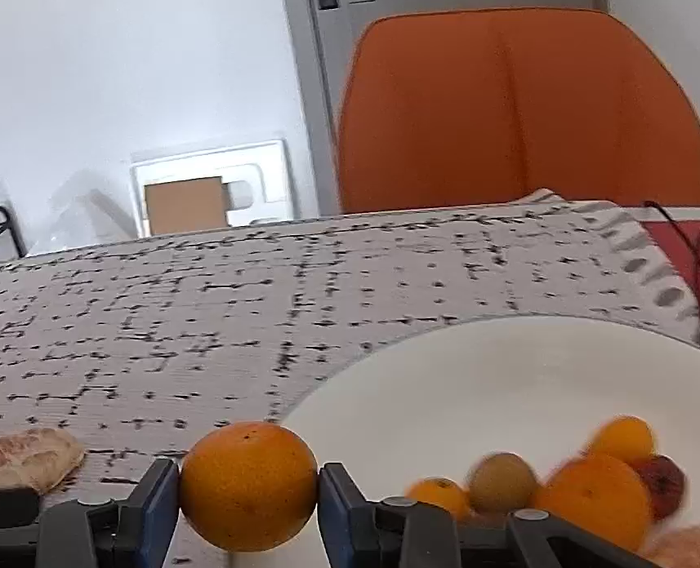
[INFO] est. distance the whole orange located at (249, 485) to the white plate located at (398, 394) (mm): 133
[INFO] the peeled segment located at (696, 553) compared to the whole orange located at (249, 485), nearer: whole orange
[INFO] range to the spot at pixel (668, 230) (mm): 409
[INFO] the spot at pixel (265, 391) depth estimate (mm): 299
